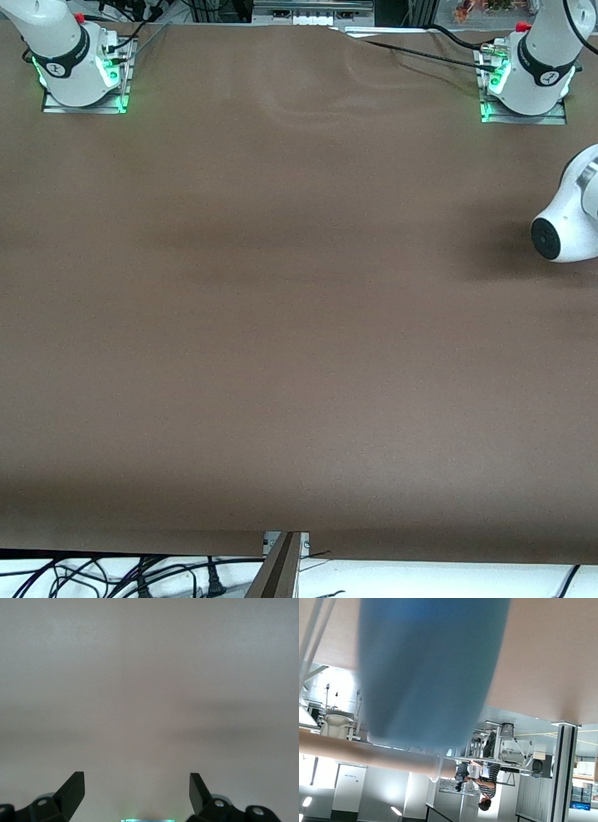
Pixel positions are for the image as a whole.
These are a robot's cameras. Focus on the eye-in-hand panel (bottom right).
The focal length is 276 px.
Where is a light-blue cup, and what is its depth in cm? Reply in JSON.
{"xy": [427, 648], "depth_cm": 13.9}
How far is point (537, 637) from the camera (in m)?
0.330
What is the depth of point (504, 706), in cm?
69.7
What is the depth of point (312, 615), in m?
0.205
